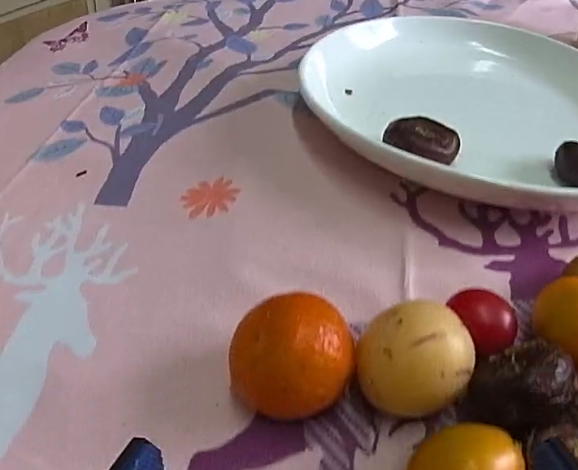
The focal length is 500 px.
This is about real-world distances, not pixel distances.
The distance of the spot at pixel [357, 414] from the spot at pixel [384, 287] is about 0.062 meters.
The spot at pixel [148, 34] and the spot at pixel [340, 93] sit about 0.262 meters from each other.
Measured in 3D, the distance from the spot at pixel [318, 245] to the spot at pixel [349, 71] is 0.172 meters.
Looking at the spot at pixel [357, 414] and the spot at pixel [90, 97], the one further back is the spot at pixel [90, 97].
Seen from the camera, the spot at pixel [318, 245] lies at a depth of 0.240 meters.
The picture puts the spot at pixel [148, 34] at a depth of 0.485 meters.
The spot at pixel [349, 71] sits 0.354 meters from the camera.
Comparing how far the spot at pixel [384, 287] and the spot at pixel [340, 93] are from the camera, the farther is the spot at pixel [340, 93].
